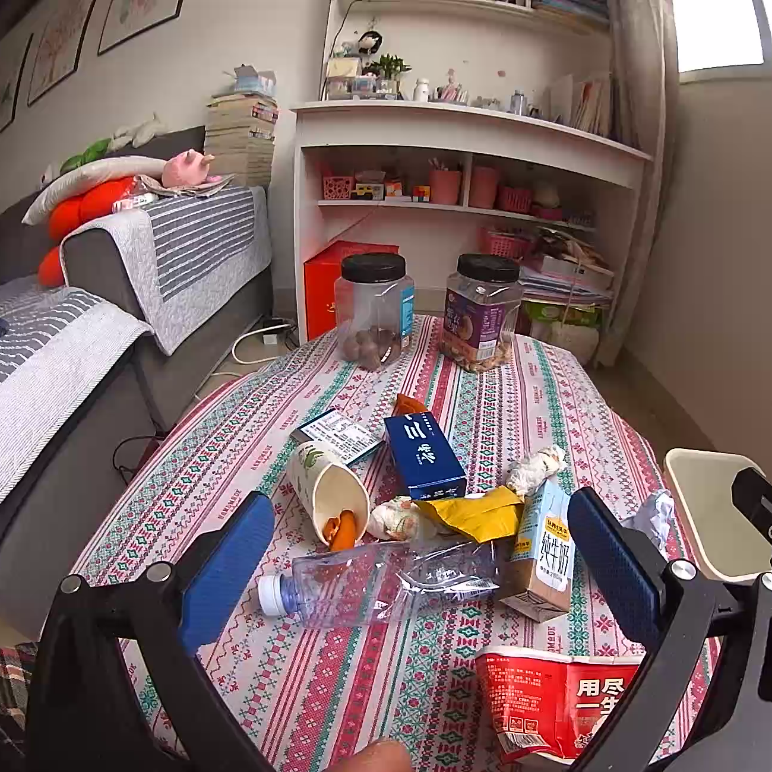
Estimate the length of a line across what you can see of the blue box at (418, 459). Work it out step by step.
True size ≈ 5.7 cm
Endpoints: (396, 466), (451, 449)
Size in pixels = sqrt((451 - 396)^2 + (466 - 449)^2) = 58 px
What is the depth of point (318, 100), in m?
0.879
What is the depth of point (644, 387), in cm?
102.0
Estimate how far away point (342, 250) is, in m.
1.124
